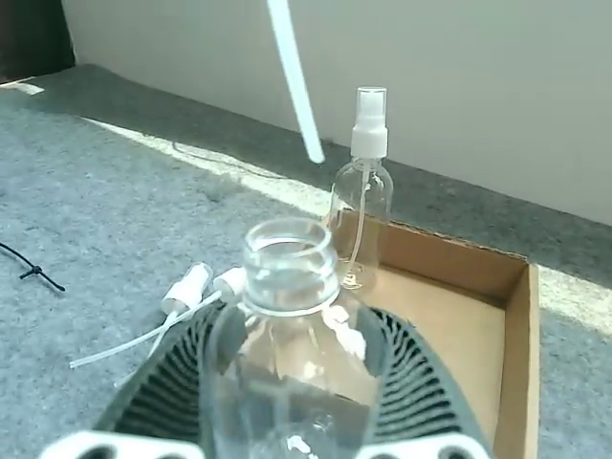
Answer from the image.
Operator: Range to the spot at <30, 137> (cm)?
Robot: It's roughly 49.0 cm from the lens.
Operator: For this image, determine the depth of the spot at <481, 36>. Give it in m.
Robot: 0.396 m from the camera.
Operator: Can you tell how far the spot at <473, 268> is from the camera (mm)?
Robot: That's 321 mm.
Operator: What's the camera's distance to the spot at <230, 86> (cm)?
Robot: About 56.6 cm from the camera.
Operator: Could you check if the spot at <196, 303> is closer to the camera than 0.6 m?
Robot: Yes
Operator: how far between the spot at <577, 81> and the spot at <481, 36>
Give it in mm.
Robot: Close to 92 mm.
